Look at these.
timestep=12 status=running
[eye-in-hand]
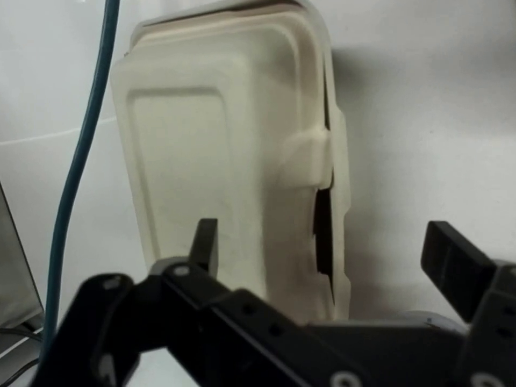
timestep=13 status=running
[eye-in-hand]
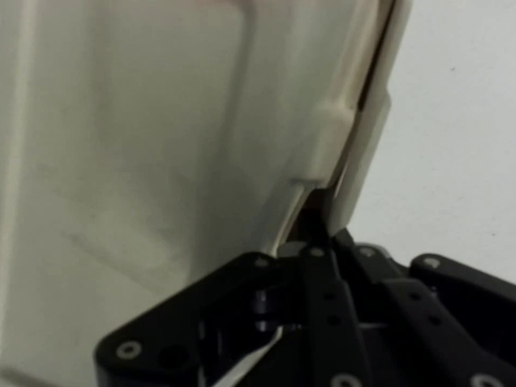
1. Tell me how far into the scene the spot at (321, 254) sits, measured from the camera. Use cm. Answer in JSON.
{"result_cm": 12.7}
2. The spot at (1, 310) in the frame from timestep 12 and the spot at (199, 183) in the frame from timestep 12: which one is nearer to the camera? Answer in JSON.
{"result": "spot at (199, 183) in the frame from timestep 12"}
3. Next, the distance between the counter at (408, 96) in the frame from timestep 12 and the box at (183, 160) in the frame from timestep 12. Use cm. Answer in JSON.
{"result_cm": 11.9}
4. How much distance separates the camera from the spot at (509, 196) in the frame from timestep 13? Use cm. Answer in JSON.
{"result_cm": 20.0}
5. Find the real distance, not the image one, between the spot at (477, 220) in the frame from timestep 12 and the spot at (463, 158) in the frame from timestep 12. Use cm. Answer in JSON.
{"result_cm": 3.2}
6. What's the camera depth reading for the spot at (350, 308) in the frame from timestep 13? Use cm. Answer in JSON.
{"result_cm": 9.4}
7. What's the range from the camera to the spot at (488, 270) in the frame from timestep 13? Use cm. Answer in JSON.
{"result_cm": 20.8}
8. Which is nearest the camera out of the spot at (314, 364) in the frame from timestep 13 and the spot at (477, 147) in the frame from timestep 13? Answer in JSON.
{"result": "spot at (314, 364) in the frame from timestep 13"}
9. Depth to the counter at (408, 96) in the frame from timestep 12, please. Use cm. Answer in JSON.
{"result_cm": 20.0}
